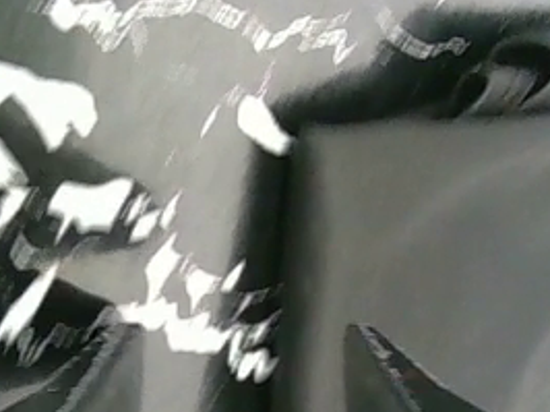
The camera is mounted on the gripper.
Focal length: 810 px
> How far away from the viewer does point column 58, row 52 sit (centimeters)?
11.7 centimeters.
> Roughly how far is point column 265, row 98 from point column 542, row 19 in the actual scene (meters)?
0.101 meters.
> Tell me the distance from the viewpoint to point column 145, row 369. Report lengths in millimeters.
158 millimeters.
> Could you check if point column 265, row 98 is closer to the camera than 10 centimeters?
No.
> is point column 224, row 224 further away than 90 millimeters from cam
Yes.
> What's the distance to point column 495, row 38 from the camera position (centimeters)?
20.3 centimeters.
